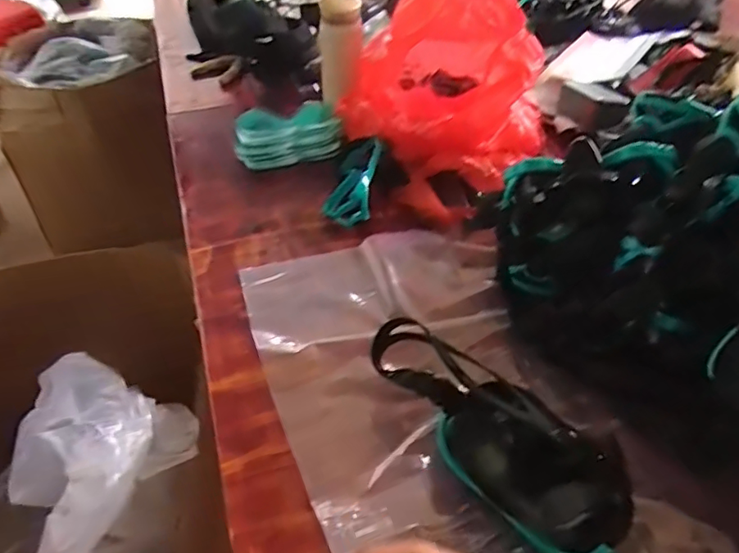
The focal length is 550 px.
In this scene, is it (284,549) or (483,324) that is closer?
(284,549)

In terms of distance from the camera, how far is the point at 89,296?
96.9cm

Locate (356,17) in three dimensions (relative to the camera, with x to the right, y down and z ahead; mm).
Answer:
(-18, -377, 799)

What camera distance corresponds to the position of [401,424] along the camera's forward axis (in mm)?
529

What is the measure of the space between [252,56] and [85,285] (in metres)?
0.532

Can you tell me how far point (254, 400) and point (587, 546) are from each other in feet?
1.035

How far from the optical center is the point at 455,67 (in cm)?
97.6

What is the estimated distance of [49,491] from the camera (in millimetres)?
568

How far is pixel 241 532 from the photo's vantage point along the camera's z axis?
45.4 centimetres

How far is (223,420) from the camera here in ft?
1.736

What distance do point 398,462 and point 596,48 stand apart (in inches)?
34.98

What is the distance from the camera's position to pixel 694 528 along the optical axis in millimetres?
450

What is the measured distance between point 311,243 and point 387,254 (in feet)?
0.336

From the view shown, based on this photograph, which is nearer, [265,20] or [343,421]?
[343,421]

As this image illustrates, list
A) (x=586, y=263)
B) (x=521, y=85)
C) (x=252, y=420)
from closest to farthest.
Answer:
(x=252, y=420) → (x=586, y=263) → (x=521, y=85)

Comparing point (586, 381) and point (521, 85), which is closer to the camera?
point (586, 381)

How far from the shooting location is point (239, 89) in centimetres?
102.3

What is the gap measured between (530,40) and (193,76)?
2.122 ft

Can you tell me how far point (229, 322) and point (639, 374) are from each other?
0.426 m

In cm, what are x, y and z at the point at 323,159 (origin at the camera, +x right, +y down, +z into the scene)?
(-7.2, -18.4, 85.8)

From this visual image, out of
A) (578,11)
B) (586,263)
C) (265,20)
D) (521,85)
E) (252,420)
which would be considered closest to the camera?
(252,420)

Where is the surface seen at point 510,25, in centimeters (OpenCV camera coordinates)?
(18.4, -32.9, 71.9)

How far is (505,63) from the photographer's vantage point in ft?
2.435
